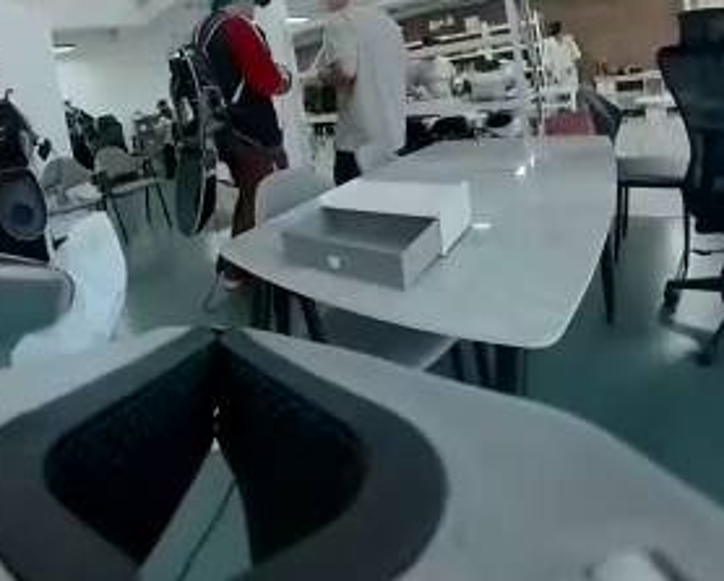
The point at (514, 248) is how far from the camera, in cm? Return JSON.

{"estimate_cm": 65.9}

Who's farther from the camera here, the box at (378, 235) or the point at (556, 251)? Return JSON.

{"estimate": "box at (378, 235)"}

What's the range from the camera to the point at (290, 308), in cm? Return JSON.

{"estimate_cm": 92.8}

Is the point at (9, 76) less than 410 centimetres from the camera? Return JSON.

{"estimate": true}

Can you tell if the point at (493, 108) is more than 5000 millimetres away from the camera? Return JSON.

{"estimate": false}

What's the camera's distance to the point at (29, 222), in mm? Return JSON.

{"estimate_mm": 1934}

